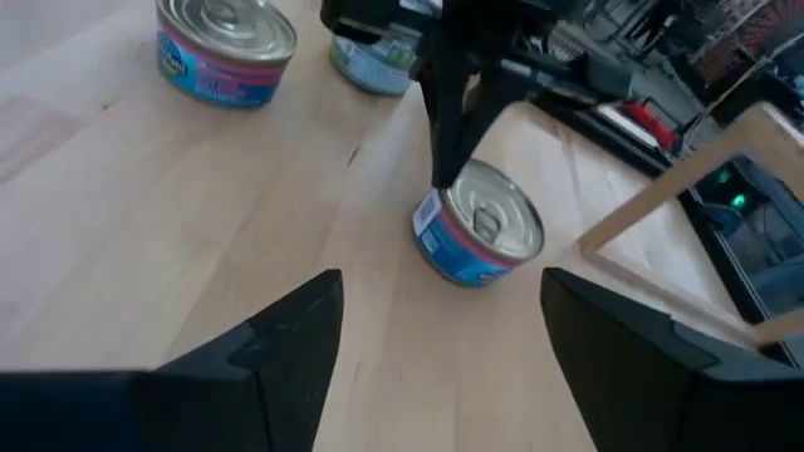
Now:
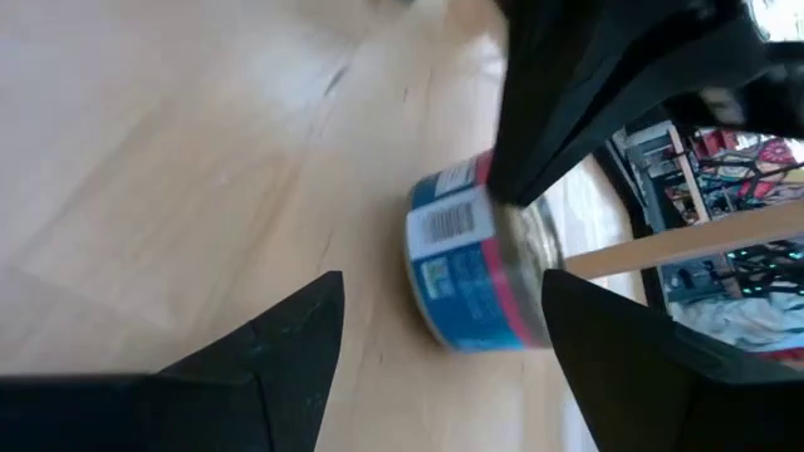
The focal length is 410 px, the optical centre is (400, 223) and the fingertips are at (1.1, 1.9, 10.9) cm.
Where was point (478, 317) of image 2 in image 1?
[455, 255]
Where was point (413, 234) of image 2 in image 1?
[416, 223]
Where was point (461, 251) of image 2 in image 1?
[433, 223]
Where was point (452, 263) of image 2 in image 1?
[433, 230]
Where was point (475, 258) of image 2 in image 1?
[440, 224]
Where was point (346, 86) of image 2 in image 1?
[359, 159]
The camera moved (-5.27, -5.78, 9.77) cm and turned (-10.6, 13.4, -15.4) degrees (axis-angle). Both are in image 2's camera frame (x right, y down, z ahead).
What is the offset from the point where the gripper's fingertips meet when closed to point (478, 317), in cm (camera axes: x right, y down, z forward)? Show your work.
Same point in image 1: (455, 255)
Lens distortion: small
Corrected for the turn = (455, 255) rotated by (10.6, -13.4, 15.4) degrees = (359, 180)
Parallax in y = 180 - 317 = -137 px
Pixels from centre = 180 - 223 = -43 px
Depth = (focal length · move down - pixels from centre · move ahead) / parallax = (410 · (-5.78) - (-43) · 9.77) / (-137) = (-2369.8 - (-420.11)) / (-137) = -1949.69 / (-137) = 14.2 cm
Right of the camera = (x - centre x) · depth / focal length = (478 - 400) · 14.2 / 410 = 2.7 cm
Down from the camera = (y - centre y) · depth / focal length = (317 - 223) · 14.2 / 410 = 3.3 cm
Offset = (right, down, depth) - fingertips = (2.7, 3.3, 14.2) - (1.1, 1.9, 10.9) = (1.6, 1.4, 3.3) cm
Would the fingertips close on that exact spot? no
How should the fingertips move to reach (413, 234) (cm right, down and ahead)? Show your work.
Same point in image 1: (416, 223)
Lens distortion: small
Corrected for the turn = (416, 223) rotated by (10.6, -13.4, 15.4) degrees = (329, 137)
Parallax in y = 137 - 234 = -97 px
Pixels from centre = 137 - 223 = -86 px
Depth = (focal length · move down - pixels from centre · move ahead) / parallax = (410 · (-5.78) - (-86) · 9.77) / (-97) = (-2369.8 - (-840.22)) / (-97) = -1529.58 / (-97) = 15.8 cm
Right of the camera = (x - centre x) · depth / focal length = (413 - 400) · 15.8 / 410 = 0.5 cm
Down from the camera = (y - centre y) · depth / focal length = (234 - 223) · 15.8 / 410 = 0.4 cm
Offset = (right, down, depth) - fingertips = (0.5, 0.4, 15.8) - (1.1, 1.9, 10.9) = (-0.6, -1.5, 4.9) cm
Would the fingertips close on that exact spot? no
